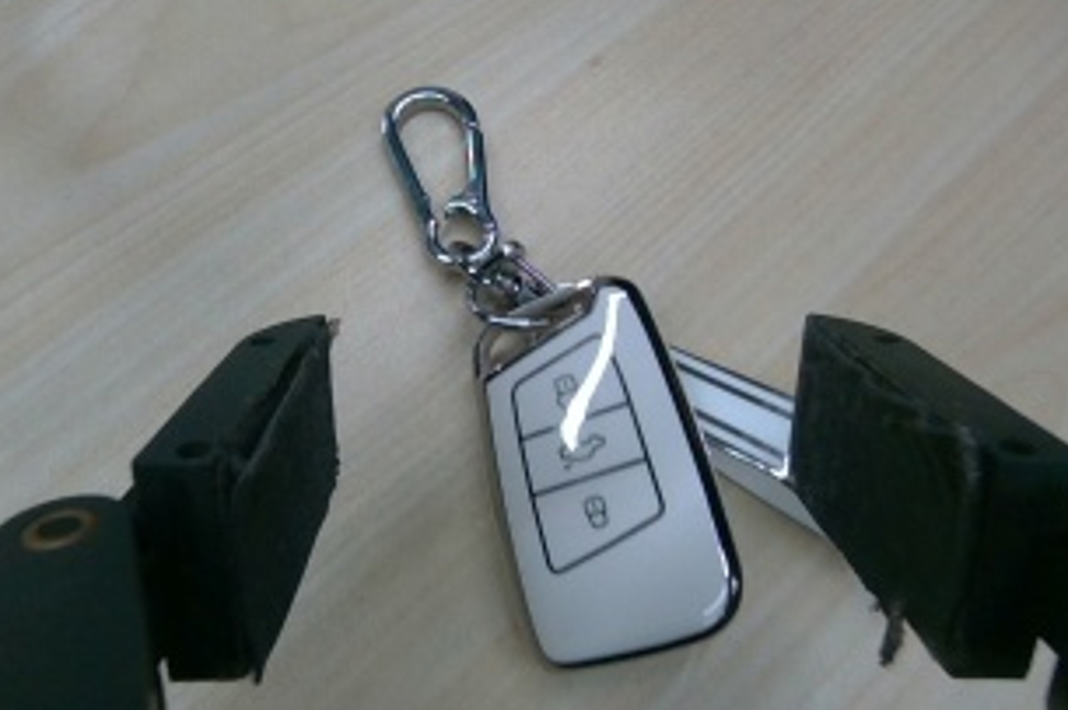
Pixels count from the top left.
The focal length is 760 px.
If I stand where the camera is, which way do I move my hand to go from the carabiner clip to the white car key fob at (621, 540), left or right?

right

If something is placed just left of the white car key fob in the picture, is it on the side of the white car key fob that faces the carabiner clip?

yes

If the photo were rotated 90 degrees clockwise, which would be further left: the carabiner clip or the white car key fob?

the white car key fob

